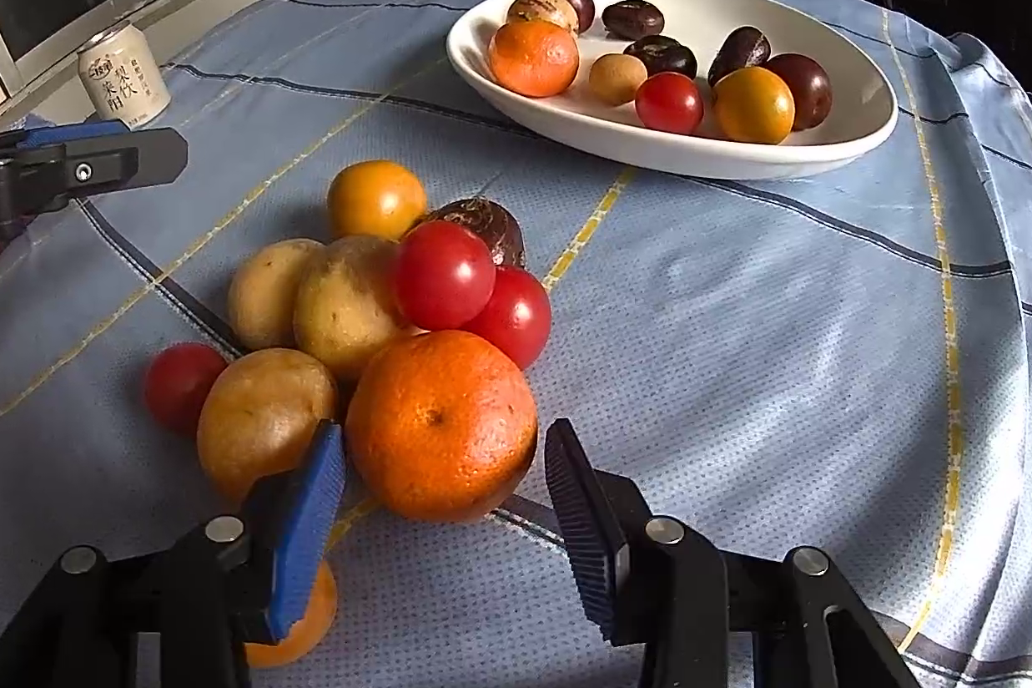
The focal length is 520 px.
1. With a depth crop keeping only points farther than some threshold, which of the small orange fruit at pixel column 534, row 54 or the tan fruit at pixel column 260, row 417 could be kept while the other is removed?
the small orange fruit
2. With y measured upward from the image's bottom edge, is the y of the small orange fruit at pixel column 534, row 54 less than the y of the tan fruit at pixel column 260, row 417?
no
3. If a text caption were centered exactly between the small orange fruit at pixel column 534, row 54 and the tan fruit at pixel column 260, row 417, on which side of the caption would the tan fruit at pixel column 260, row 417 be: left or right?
left
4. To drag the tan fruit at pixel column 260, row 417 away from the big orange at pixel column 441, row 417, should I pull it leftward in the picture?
yes
